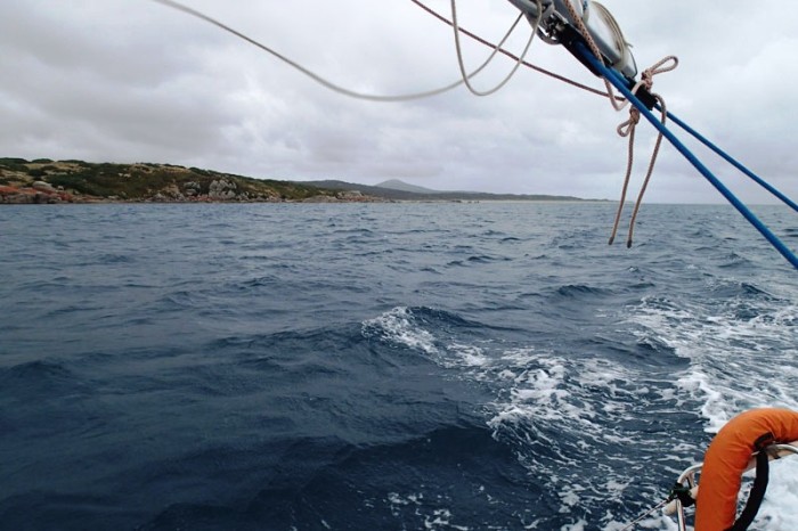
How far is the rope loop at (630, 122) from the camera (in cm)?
367.9
